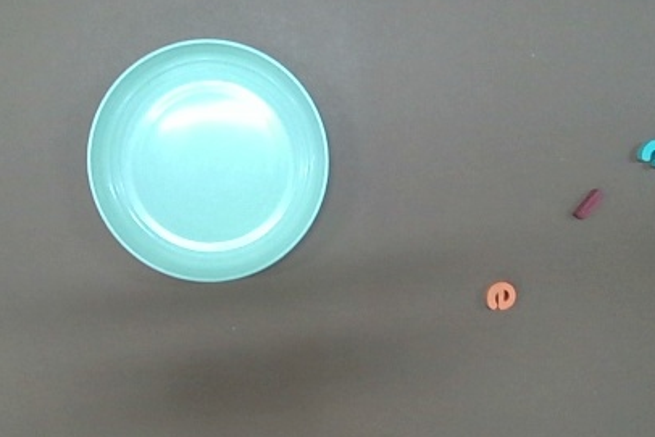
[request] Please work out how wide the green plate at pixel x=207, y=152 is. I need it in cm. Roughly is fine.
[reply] 20
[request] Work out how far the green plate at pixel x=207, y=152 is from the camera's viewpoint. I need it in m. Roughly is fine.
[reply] 0.53
